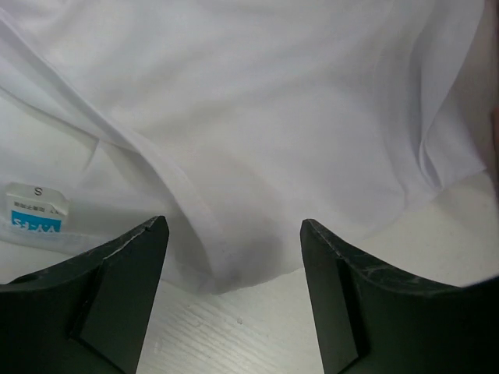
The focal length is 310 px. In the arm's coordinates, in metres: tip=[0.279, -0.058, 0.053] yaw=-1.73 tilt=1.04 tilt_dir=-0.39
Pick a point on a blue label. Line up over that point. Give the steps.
Blue label: at (28, 222)
Going straight down, the gripper lands at: (213, 224)
Offset right in the image ≈ -0.095 m
Offset up in the image ≈ 0.000 m
Image right, in the arm's axes = (cos(yaw), sin(yaw)) = (cos(-1.73), sin(-1.73)) = (-0.159, -0.987)
Image up, in the arm's axes = (-sin(yaw), cos(yaw)) = (0.987, -0.159)
Move = offset right × image right + offset up × image up = -0.095 × (-0.159, -0.987) + 0.000 × (0.987, -0.159) = (0.015, 0.094) m
Target = tip + move = (0.279, -0.058) + (0.015, 0.094) = (0.294, 0.036) m
Distance to move = √(0.015² + 0.094²) = 0.095 m
Lined up before the move (within 0.02 m)? 0.095 ≥ 0.02, so no
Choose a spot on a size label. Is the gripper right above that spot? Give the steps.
Size label: at (39, 209)
Going straight down, the gripper lands at: (213, 224)
Offset right in the image ≈ -0.091 m
Offset up in the image ≈ 0.007 m
Image right, in the arm's axes = (cos(yaw), sin(yaw)) = (cos(-1.73), sin(-1.73)) = (-0.159, -0.987)
Image up, in the arm's axes = (-sin(yaw), cos(yaw)) = (0.987, -0.159)
Move = offset right × image right + offset up × image up = -0.091 × (-0.159, -0.987) + 0.007 × (0.987, -0.159) = (0.021, 0.089) m
Target = tip + move = (0.279, -0.058) + (0.021, 0.089) = (0.300, 0.031) m
Distance to move = √(0.021² + 0.089²) = 0.091 m
Lined up (within 0.02 m)? 0.091 ≥ 0.02, so no
